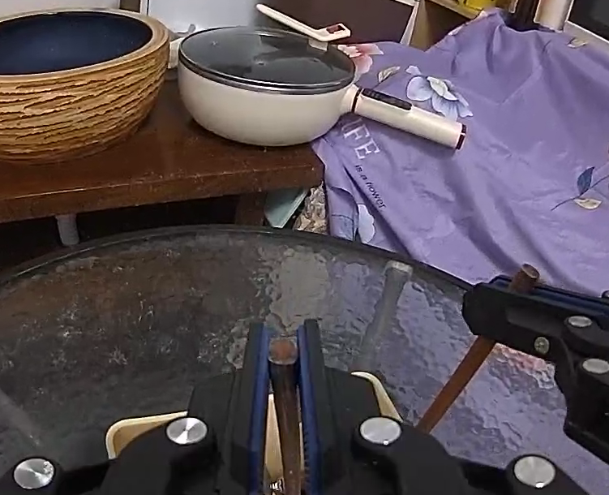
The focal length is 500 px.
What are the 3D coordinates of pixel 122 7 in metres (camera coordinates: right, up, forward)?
(-0.348, 0.454, 0.824)

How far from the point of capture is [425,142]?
772 mm

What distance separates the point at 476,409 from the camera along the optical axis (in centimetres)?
45.0

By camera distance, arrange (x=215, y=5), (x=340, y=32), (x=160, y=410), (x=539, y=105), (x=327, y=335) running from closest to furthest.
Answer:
(x=160, y=410), (x=327, y=335), (x=340, y=32), (x=539, y=105), (x=215, y=5)

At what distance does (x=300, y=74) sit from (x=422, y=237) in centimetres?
31.8

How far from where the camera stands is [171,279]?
523 mm

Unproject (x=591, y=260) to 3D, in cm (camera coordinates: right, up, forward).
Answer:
(45.6, -2.8, 69.7)

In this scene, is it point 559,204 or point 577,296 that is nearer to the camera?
point 577,296

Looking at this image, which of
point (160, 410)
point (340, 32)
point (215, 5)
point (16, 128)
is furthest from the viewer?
point (215, 5)

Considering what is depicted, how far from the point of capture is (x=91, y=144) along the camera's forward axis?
646 millimetres

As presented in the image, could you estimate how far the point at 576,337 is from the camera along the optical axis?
0.383 feet

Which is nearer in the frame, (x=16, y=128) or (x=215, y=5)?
(x=16, y=128)

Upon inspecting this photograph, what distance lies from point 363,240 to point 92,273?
17.86 inches

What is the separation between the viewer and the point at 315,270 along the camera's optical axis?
575 mm

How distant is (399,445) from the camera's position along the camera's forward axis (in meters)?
0.079

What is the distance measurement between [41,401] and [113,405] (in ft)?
0.217

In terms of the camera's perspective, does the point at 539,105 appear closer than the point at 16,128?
No

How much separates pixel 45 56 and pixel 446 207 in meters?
0.761

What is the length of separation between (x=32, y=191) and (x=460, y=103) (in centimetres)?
68.6

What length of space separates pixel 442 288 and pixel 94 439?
41.8cm

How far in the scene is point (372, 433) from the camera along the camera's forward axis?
8.2 cm

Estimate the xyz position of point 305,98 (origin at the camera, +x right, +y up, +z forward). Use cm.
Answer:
(0.2, 21.1, 68.6)

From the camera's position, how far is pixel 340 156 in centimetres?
79.4
